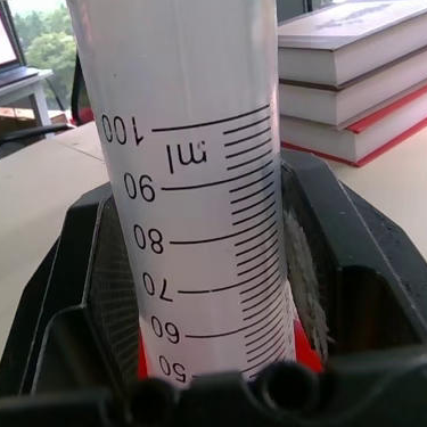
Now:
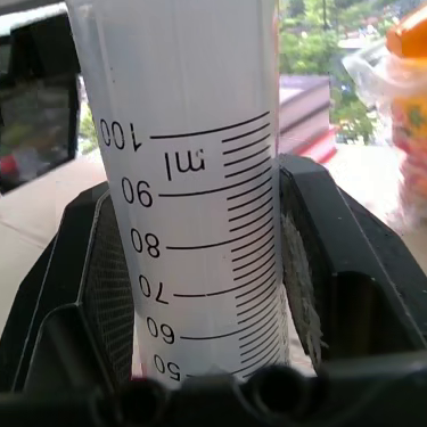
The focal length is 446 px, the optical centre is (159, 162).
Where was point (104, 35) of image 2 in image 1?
moved
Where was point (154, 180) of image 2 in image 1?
moved
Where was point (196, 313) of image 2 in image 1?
moved
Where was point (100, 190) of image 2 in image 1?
on the gripper
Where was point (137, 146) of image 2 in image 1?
moved
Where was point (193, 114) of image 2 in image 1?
moved
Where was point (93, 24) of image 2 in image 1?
moved
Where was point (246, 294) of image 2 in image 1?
moved
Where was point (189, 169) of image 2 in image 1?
moved
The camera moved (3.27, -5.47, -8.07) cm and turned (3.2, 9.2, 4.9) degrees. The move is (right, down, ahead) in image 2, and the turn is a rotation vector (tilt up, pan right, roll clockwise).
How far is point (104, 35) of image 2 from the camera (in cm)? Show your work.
In image 1: it moved, so can't triangulate
Depth ≈ 6.8 cm
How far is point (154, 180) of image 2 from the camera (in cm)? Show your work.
In image 1: it moved, so can't triangulate
Depth ≈ 7.3 cm
